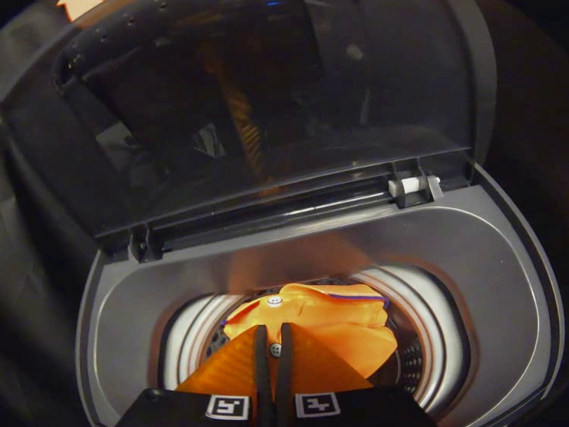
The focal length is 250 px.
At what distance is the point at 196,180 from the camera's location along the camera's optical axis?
19.8cm

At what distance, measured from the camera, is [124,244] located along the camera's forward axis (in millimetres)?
221

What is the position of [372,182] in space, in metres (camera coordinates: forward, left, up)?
(0.191, -0.072, 0.029)

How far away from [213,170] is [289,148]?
0.065 meters

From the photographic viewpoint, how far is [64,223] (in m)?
0.458

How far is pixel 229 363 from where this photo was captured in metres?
0.096

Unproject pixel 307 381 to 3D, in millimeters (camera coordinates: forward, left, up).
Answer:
(81, -11, -82)

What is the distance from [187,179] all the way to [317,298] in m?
0.149

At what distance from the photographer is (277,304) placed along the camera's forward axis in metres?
0.157

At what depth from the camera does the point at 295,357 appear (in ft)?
0.335

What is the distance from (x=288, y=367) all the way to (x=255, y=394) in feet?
0.081

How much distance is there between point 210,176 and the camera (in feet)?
0.644

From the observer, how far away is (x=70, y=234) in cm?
46.6

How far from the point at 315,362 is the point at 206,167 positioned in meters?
0.175

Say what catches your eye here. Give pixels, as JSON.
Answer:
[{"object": "washing machine drum", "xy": [435, 341]}, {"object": "orange garment", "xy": [324, 314]}, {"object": "grey top panel", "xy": [466, 256]}]
